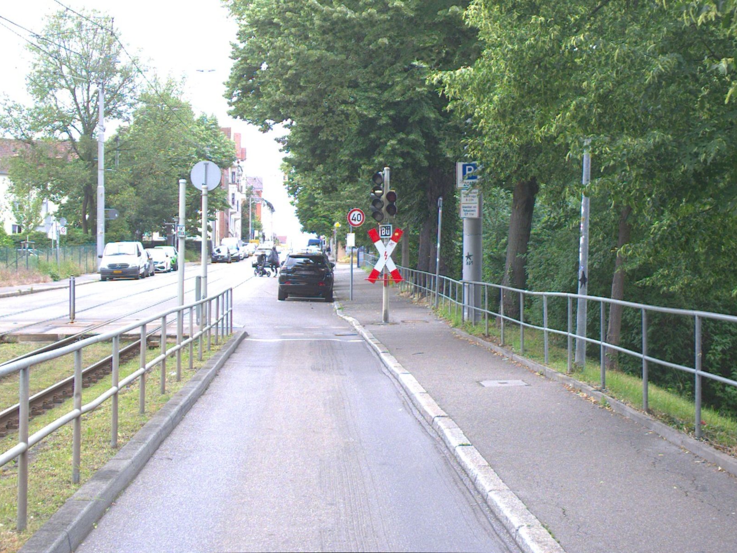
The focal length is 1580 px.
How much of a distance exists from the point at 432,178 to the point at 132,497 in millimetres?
36462

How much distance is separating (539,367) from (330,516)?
447 inches

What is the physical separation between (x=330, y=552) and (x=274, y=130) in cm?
3729

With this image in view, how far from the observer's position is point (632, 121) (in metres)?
13.4

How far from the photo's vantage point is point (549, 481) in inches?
427

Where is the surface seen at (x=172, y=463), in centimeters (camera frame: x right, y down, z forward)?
(-149, 142, 1200)

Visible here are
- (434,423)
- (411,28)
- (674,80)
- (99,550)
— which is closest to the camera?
(99,550)

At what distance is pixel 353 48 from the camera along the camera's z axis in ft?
85.9

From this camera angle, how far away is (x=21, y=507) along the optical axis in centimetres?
962

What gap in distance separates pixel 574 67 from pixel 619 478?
4.43 m

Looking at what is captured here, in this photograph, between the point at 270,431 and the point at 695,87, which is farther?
the point at 270,431

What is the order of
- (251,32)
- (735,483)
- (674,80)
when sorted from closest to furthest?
(735,483), (674,80), (251,32)

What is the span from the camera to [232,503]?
9919 mm

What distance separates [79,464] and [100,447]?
1061mm

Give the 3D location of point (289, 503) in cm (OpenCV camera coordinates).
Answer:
(-50, 145, 1011)

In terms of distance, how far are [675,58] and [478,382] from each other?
6627 millimetres

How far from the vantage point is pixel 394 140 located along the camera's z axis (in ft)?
137

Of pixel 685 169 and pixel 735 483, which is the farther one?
pixel 685 169

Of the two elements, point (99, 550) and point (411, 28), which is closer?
point (99, 550)

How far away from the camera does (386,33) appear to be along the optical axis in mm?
27819

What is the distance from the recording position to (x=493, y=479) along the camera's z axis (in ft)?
35.6

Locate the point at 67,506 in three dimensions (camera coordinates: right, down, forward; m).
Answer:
(-1.81, 1.37, 9.45)

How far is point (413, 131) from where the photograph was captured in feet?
139
